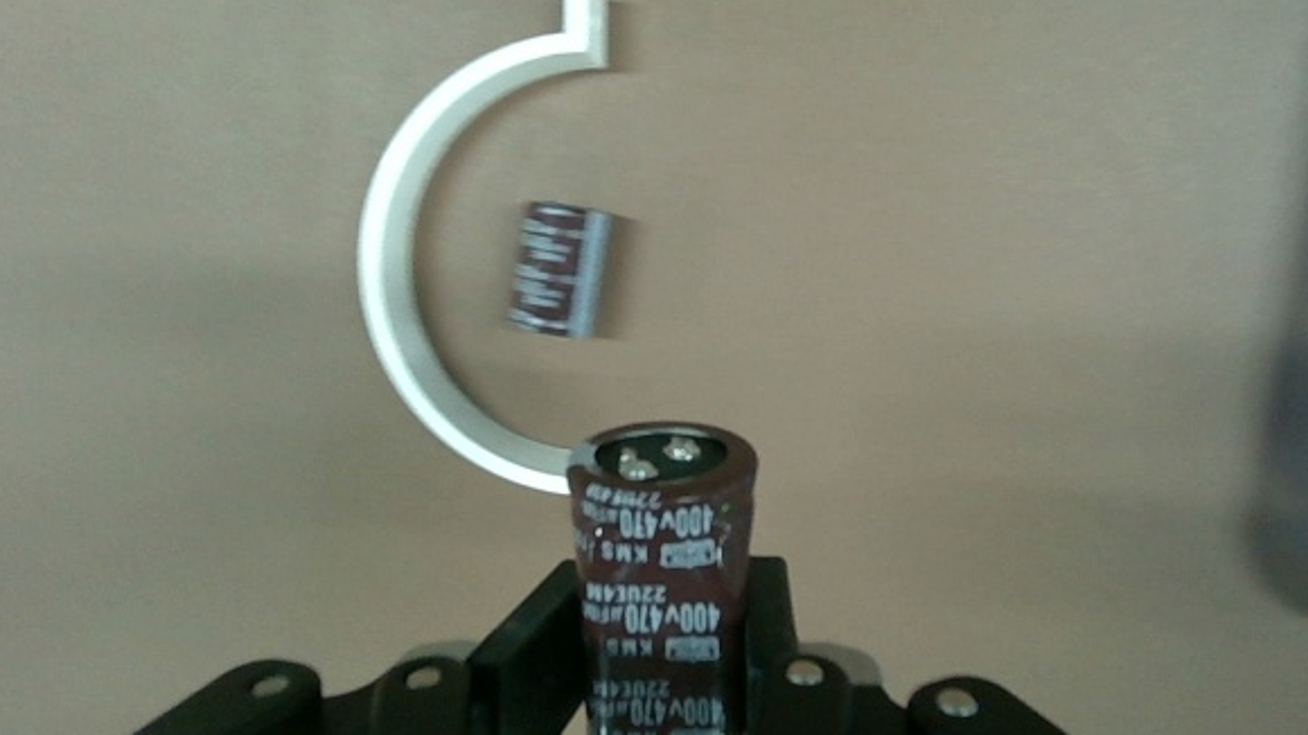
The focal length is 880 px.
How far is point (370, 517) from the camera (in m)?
0.356
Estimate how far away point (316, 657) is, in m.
0.365
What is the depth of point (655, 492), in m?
0.125
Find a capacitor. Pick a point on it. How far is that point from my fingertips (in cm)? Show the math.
Where the fingertips would meet: pixel (662, 635), depth ~ 16.4 cm
Capacitor: pixel (661, 603), depth ~ 12.8 cm
Forward = object depth - fingertip depth = 12.8 - 16.4 = -3.6 cm
Right of the fingertips ~ 0.2 cm
Down from the fingertips ~ -1.8 cm
Total distance = sqrt(forward**2 + right**2 + down**2) = sqrt((-3.6)**2 + 0.2**2 + (-1.8)**2) = 4.0 cm
